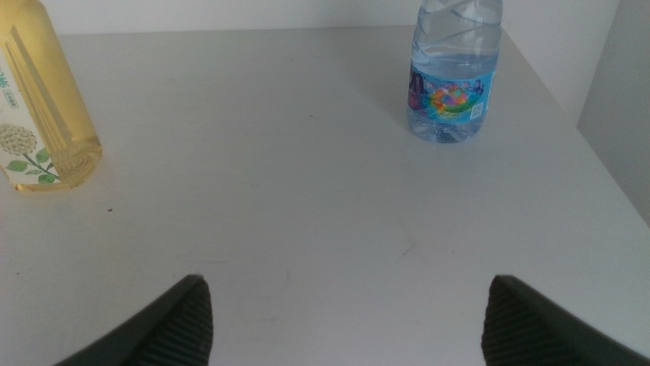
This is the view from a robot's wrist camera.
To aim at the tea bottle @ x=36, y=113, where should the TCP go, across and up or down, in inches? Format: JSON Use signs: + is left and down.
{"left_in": 8, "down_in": 0}
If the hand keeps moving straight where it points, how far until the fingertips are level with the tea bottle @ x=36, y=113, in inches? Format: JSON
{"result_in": 8}
